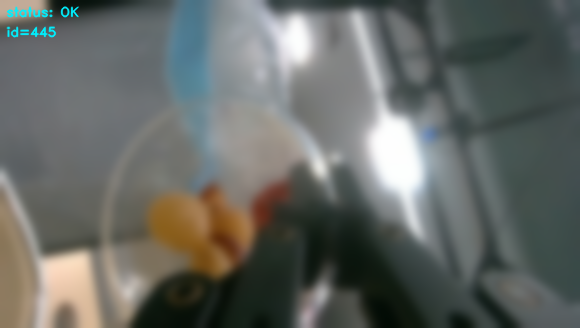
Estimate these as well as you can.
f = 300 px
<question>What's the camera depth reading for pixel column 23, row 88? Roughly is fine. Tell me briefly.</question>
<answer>Estimated at 18 cm.</answer>
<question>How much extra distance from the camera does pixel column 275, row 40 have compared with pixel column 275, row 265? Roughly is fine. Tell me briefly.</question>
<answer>Pixel column 275, row 40 is farther by 14 cm.</answer>
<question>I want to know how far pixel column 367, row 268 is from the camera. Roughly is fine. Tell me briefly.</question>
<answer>Its depth is about 7 cm.</answer>
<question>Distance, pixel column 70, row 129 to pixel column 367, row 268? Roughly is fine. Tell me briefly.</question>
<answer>I'd say 20 cm.</answer>
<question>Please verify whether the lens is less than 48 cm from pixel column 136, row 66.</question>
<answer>Yes.</answer>
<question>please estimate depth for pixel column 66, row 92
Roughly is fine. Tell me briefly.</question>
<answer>Estimated at 19 cm.</answer>
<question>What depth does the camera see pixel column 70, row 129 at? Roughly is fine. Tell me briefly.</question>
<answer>About 19 cm.</answer>
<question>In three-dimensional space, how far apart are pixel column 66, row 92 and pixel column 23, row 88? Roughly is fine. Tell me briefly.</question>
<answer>Estimated: 2 cm.</answer>
